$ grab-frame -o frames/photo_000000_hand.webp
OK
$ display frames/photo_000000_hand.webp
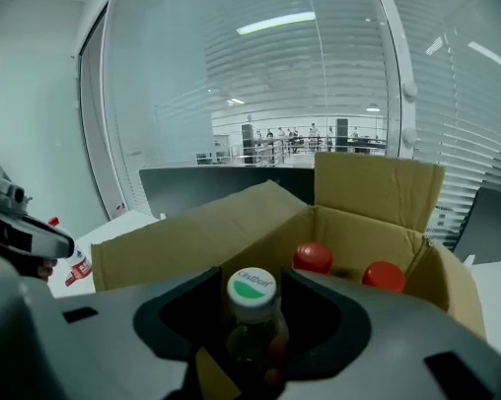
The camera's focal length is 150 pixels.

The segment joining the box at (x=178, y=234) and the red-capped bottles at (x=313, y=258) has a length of 0.141 metres.
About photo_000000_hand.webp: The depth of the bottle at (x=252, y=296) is 0.082 metres.
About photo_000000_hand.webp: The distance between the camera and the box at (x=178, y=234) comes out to 0.156 metres.
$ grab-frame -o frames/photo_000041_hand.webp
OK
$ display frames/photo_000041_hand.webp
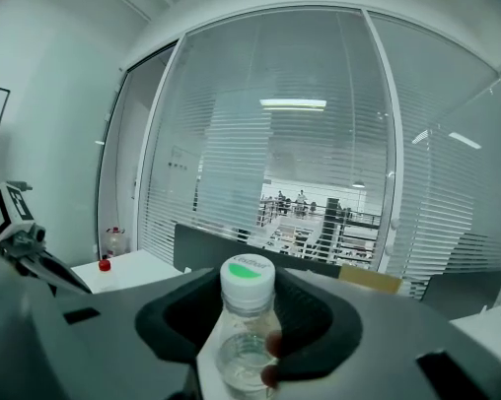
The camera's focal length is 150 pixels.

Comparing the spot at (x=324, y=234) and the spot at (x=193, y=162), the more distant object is the spot at (x=193, y=162).
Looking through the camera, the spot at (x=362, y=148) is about 0.458 metres away.
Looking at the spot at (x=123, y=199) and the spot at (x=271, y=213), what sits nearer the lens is the spot at (x=271, y=213).
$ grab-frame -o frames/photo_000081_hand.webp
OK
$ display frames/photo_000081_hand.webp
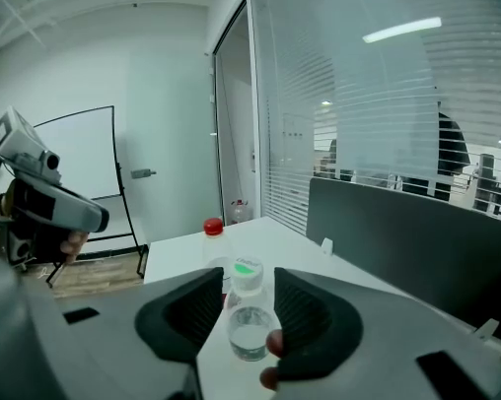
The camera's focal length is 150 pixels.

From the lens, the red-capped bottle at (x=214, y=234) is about 0.234 metres away.
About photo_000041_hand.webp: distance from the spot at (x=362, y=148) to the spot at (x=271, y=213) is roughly 0.430 metres
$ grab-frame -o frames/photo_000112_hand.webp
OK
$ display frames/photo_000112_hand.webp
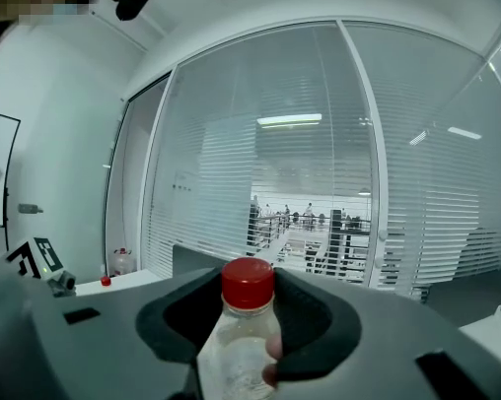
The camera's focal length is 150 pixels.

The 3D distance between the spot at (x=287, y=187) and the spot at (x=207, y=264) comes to 0.474 metres.
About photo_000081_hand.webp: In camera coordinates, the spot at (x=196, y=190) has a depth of 1.568 metres.
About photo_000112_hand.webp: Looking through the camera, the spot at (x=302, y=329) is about 0.064 metres away.
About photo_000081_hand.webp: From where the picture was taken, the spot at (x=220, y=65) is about 1.432 metres away.
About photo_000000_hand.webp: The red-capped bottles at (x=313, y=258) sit 0.111 metres from the camera.
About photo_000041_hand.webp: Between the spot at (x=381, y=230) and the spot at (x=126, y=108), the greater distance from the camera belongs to the spot at (x=126, y=108).
